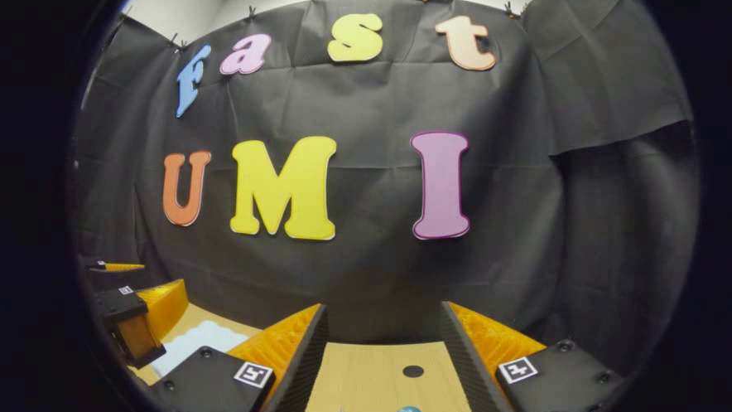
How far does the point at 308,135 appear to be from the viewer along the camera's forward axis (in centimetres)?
71.9

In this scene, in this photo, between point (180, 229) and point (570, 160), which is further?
point (180, 229)

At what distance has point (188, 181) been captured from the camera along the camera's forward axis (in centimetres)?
79.8

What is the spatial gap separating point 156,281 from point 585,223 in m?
1.591

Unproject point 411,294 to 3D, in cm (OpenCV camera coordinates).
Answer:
(12.2, 27.3, 70.2)

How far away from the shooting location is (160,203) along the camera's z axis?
0.835 m

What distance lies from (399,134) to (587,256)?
0.678 meters

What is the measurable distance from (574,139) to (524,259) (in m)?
0.426

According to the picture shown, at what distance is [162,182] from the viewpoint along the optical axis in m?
0.831

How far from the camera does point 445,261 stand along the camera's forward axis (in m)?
0.689

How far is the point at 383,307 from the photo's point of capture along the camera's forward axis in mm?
712

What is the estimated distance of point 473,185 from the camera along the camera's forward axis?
675mm

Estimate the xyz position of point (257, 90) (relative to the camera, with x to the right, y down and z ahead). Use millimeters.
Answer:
(-349, -415, 748)

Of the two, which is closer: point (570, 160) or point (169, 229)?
point (570, 160)

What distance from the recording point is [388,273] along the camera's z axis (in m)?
0.701

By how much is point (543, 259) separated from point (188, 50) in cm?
163.8

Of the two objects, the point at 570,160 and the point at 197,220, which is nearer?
the point at 570,160

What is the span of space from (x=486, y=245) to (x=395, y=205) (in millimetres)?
279

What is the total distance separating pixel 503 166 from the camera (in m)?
0.673

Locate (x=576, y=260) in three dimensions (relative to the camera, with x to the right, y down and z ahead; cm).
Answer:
(63.3, 18.4, 62.6)

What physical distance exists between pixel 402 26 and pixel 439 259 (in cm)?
81.1
